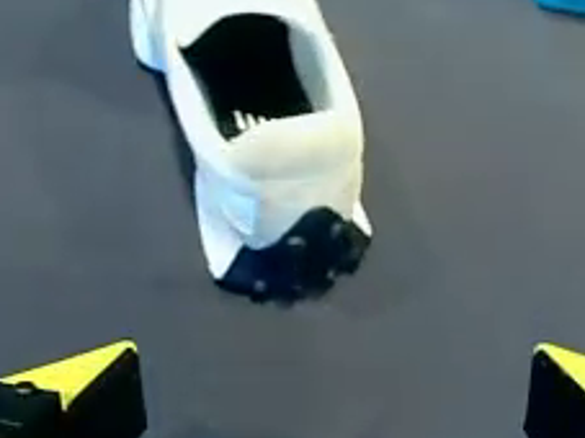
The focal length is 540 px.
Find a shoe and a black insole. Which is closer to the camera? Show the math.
Shoe: at (225, 11), depth ~ 24.4 cm
Black insole: at (240, 63), depth ~ 28.3 cm
Comparison: 24.4 < 28.3
Closer: shoe
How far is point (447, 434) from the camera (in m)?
0.262
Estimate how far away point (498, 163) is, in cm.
36.3
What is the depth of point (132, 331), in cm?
26.9
